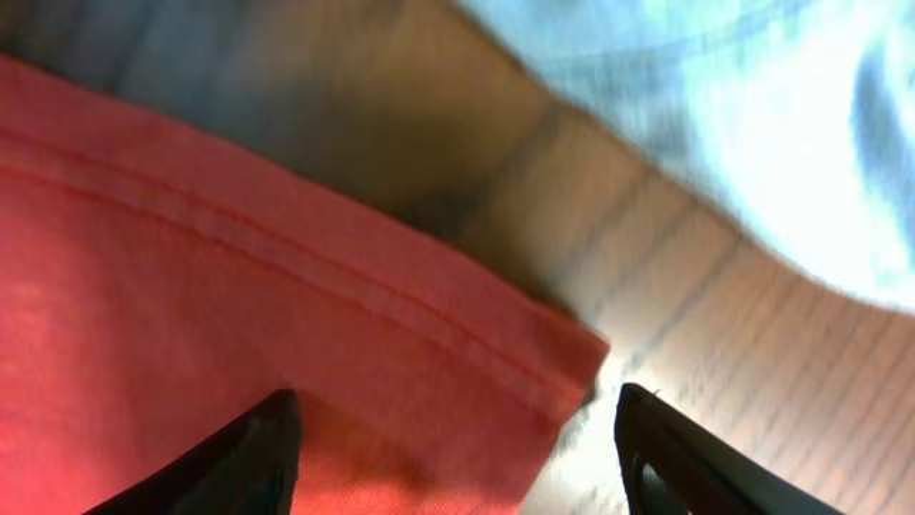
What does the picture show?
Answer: A close-up of a red cloth with a stitched hem between two black gripper fingertips, with a pale blue cloth behind it on a brown wood-like surface.
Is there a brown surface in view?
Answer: Yes, there is.
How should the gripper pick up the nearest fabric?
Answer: Pinch it gently near the corner and lift slowly so it doesn't slip or bunch up.
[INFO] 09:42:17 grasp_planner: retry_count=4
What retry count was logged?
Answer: 4 retries
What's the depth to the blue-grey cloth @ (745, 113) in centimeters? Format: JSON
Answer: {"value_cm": 7.8}
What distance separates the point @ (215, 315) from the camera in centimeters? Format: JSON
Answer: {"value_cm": 9.4}
